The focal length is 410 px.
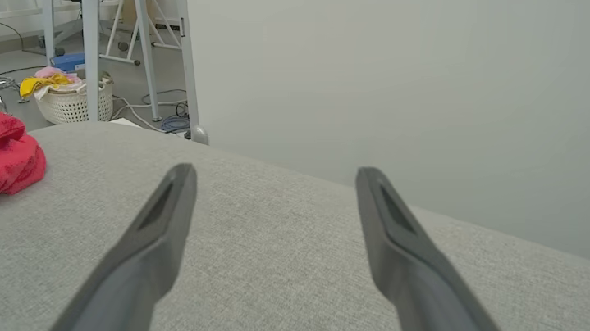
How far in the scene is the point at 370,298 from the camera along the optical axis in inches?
9.51

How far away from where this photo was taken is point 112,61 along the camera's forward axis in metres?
2.28

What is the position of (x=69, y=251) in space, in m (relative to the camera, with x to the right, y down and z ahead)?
(-0.156, 0.060, 0.270)

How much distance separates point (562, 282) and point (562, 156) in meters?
0.26

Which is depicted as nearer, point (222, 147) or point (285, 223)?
point (285, 223)

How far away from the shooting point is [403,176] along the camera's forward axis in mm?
596

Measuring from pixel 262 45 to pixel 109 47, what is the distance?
2.12 m

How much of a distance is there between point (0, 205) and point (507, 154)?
1.773 ft

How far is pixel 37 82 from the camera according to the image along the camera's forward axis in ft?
4.35

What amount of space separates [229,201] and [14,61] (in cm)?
273.7

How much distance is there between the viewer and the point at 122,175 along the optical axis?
14.47 inches

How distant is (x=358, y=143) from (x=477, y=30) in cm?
22.3

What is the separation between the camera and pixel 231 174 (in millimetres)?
381

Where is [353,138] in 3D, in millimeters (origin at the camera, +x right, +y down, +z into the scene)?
(87, -41, 616)

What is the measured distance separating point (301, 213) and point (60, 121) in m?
1.36

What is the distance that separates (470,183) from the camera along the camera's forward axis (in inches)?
21.55

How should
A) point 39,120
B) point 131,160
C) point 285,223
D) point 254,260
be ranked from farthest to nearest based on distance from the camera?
1. point 39,120
2. point 131,160
3. point 285,223
4. point 254,260

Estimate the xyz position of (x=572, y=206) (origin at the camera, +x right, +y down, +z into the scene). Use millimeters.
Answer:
(321, 47, 494)

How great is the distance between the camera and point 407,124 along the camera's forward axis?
559 mm

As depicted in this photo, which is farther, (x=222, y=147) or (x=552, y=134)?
(x=222, y=147)

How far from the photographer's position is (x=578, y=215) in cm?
49.5

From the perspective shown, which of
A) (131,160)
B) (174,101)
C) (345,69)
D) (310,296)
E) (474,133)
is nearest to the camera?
(310,296)

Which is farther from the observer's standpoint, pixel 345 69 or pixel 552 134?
pixel 345 69
